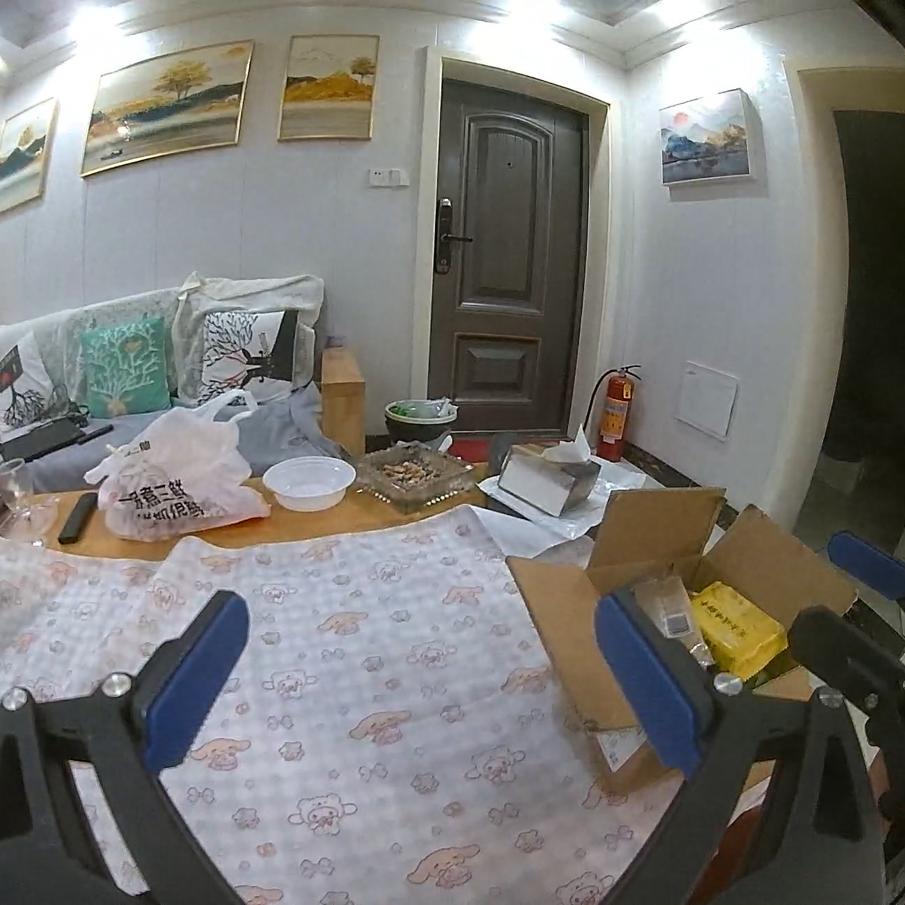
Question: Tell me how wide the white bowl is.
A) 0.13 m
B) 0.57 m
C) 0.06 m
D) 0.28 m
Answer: A

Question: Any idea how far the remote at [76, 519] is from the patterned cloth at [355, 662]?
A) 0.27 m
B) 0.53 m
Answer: B

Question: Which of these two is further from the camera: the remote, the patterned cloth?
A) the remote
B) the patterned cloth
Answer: A

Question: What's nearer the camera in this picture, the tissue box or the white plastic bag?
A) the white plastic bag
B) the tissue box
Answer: A

